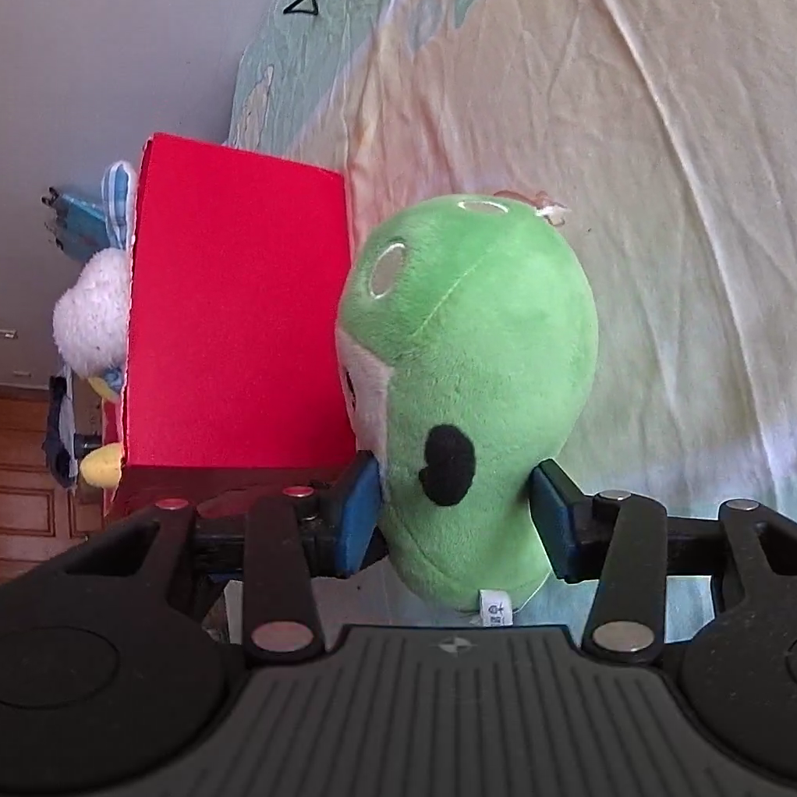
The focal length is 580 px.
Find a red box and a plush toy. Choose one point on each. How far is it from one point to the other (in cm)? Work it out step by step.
Red box: pixel (239, 304), depth ~ 28.7 cm
Plush toy: pixel (480, 351), depth ~ 12.3 cm
Offset across the image ~ 11.9 cm
Depth offset = 28.7 - 12.3 = 16.4 cm
Distance = sqrt(offset across the image**2 + depth offset**2) = sqrt(11.9**2 + 16.4**2) = 20.3 cm
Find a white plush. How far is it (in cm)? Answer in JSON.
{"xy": [94, 312], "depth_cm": 24.9}
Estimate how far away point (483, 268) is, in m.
0.126
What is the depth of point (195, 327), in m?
0.267
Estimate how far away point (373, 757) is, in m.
0.040
